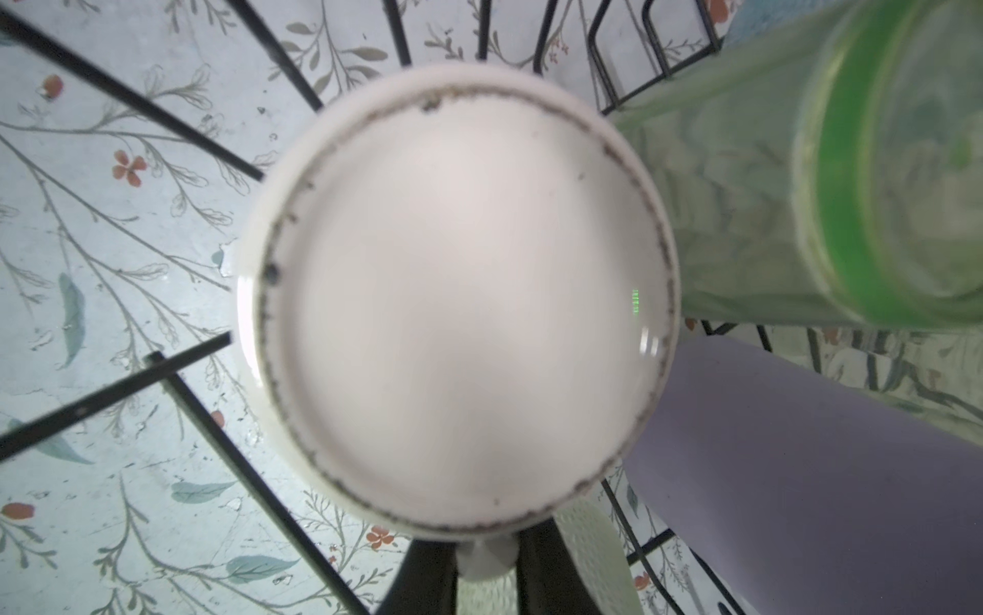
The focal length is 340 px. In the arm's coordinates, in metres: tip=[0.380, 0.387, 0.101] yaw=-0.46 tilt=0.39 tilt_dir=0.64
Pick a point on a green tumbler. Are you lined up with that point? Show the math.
Green tumbler: pixel (745, 212)
Spot straight below the gripper: (484, 495)
Gap right in the picture: about 0.046 m
Gap up in the picture: about 0.069 m
Picture right, in the arm's axes = (cos(yaw), sin(yaw)) = (cos(-0.46), sin(-0.46)) = (0.896, -0.444)
Picture up, in the arm's axes = (-sin(yaw), cos(yaw)) = (0.444, 0.896)
Move = gap right * picture right + gap up * picture up = 0.046 * (0.896, -0.444) + 0.069 * (0.444, 0.896) = (0.072, 0.041) m
New position = tip + move = (0.380, 0.387) + (0.072, 0.041) = (0.452, 0.428) m
Distance to move = sqrt(0.072^2 + 0.041^2) = 0.083 m
Lined up (within 0.02 m)? 0.083 >= 0.02, so no
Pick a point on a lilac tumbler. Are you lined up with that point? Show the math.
Lilac tumbler: pixel (797, 469)
Spot straight below the gripper: (484, 495)
Gap right in the picture: about 0.087 m
Gap up in the picture: about 0.005 m
Picture right, in the arm's axes = (cos(yaw), sin(yaw)) = (cos(-0.46), sin(-0.46)) = (0.896, -0.444)
Picture up, in the arm's axes = (-sin(yaw), cos(yaw)) = (0.444, 0.896)
Move = gap right * picture right + gap up * picture up = 0.087 * (0.896, -0.444) + 0.005 * (0.444, 0.896) = (0.080, -0.034) m
New position = tip + move = (0.380, 0.387) + (0.080, -0.034) = (0.460, 0.353) m
Distance to move = sqrt(0.080^2 + (-0.034)^2) = 0.087 m
Lined up (within 0.02 m)? 0.087 >= 0.02, so no
